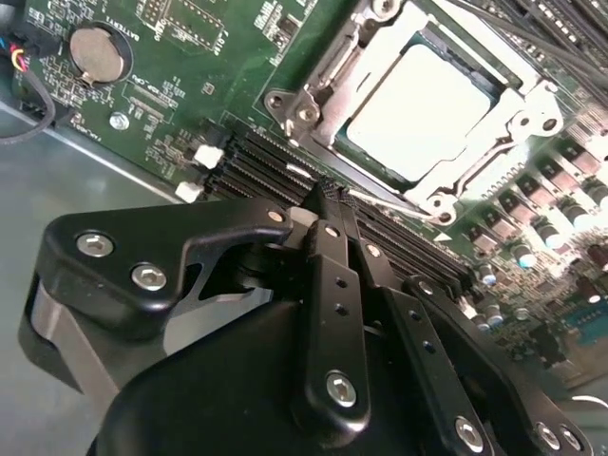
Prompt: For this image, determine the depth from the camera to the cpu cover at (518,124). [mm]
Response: approximately 144 mm

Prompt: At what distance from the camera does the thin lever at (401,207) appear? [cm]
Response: approximately 17.5 cm

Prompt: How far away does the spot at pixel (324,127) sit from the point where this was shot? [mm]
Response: approximately 149 mm

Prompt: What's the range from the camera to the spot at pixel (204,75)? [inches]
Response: approximately 5.8 in

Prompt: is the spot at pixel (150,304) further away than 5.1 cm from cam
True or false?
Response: true

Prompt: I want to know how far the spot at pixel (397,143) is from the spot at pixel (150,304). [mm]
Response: approximately 116 mm

